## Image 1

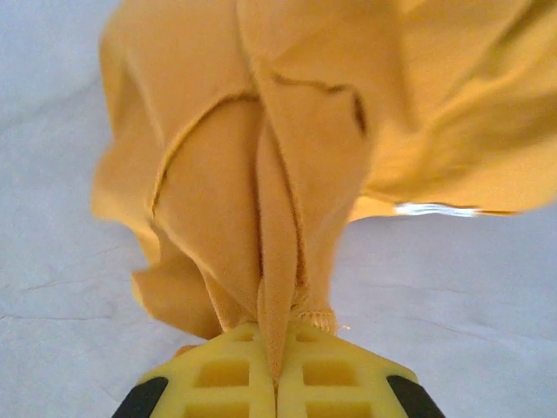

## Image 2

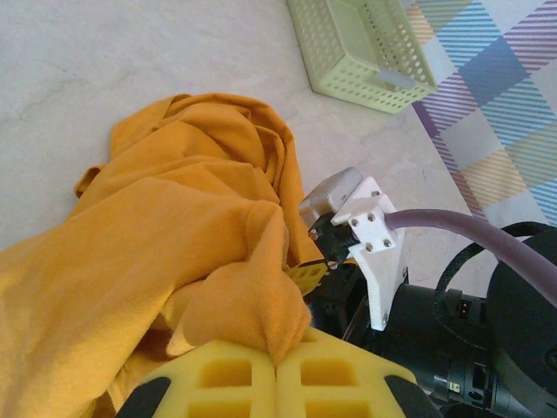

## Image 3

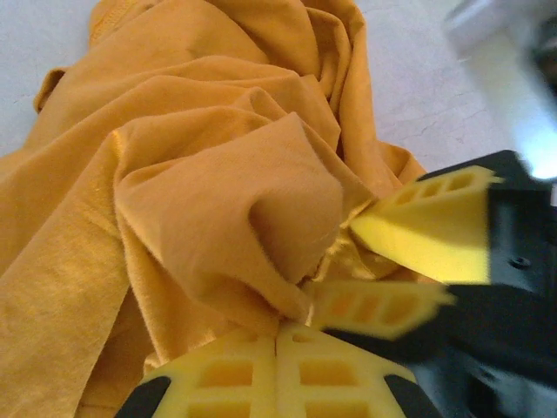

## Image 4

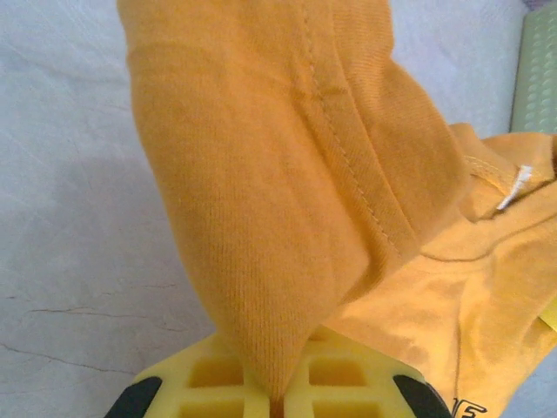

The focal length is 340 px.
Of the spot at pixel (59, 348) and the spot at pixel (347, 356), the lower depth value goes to the spot at pixel (347, 356).
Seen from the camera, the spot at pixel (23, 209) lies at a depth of 0.143 m.
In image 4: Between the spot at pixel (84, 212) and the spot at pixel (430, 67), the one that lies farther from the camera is the spot at pixel (430, 67).
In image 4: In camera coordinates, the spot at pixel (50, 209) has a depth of 0.148 m.
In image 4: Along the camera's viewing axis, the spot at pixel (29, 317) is 0.142 m out.
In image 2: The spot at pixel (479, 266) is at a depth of 0.561 m.
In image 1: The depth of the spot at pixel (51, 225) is 0.219 m.
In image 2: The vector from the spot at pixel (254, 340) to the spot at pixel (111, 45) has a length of 0.393 m.
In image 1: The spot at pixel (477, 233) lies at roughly 0.281 m from the camera.
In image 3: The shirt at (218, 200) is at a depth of 0.081 m.
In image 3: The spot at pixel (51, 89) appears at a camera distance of 0.175 m.
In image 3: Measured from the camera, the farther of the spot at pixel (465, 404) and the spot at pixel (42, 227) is the spot at pixel (42, 227).
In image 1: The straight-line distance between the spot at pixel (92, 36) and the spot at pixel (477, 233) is 0.333 m.
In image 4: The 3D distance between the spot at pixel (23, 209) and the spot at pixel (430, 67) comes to 0.358 m.
